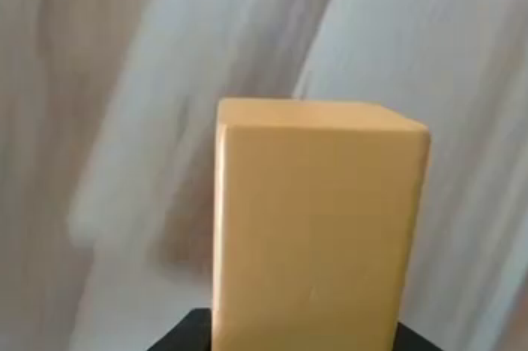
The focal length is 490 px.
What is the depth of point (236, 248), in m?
0.073
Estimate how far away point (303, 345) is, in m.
0.078
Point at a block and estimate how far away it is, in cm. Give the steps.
Location: (321, 161)
Edges: (213, 279), (402, 285)
Size in the image = sqrt((402 - 213)^2 + (285 - 279)^2) = 189 px
Actual size ≈ 2.9 cm
Distance = focal length * actual size / size in the image = 490 * 2.9 / 189 = 7.5 cm
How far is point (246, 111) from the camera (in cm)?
7.6
